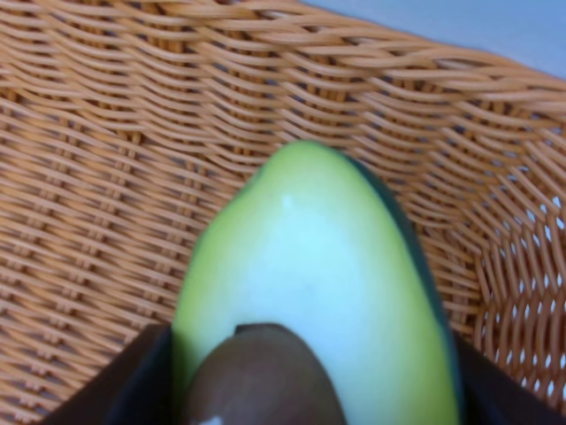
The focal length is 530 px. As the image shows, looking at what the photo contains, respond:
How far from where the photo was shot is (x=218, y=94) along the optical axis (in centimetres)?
16.3

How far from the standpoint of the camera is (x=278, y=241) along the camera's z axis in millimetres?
92

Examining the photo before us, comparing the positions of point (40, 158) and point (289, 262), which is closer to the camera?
point (289, 262)

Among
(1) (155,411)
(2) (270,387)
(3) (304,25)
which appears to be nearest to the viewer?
(2) (270,387)

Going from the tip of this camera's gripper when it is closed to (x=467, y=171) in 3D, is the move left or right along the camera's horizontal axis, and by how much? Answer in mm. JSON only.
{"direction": "right", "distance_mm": 51}

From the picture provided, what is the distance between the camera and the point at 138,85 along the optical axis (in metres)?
0.17

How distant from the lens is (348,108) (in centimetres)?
15.2

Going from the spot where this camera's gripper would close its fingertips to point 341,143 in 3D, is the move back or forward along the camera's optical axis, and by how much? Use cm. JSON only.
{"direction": "forward", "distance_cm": 4.4}

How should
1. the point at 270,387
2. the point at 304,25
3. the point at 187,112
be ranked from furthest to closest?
the point at 187,112
the point at 304,25
the point at 270,387

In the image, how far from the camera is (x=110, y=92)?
17.3cm

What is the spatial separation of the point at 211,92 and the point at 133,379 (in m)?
0.10

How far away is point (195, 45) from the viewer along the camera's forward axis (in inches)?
5.90

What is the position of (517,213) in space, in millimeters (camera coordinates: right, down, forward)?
(71, 0, 164)

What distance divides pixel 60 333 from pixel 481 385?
0.444 feet

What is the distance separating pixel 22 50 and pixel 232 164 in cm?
7.3

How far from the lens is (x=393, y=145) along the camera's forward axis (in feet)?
0.53

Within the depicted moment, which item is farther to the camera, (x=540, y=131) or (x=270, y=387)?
(x=540, y=131)

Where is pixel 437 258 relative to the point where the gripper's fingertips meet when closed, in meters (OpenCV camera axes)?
(0.047, -0.016, 0.062)

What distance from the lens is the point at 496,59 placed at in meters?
0.14

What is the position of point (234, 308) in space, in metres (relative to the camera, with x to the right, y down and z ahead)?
(-0.009, 0.017, 0.095)

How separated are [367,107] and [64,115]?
0.10 meters

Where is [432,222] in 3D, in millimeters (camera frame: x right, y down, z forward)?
(51, 3, 181)

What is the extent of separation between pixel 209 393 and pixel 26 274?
0.12 meters

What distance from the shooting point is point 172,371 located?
114 millimetres

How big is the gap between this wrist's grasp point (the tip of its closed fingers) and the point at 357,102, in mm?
73

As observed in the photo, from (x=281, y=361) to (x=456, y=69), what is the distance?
0.09 metres

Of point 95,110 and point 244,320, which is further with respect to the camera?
point 95,110
